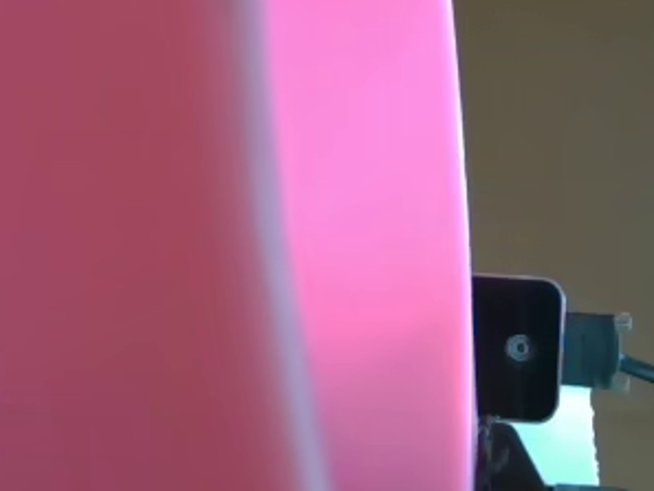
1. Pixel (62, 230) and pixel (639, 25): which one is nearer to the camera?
pixel (62, 230)
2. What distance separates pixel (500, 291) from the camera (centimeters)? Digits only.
20.8
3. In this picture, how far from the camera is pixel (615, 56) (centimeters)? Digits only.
67.2
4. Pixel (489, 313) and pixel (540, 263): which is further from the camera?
pixel (540, 263)
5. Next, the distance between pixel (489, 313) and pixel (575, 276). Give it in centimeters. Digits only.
53.9
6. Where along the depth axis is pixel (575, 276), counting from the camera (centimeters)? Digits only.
70.6
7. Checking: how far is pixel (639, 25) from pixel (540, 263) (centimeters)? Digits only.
26.2
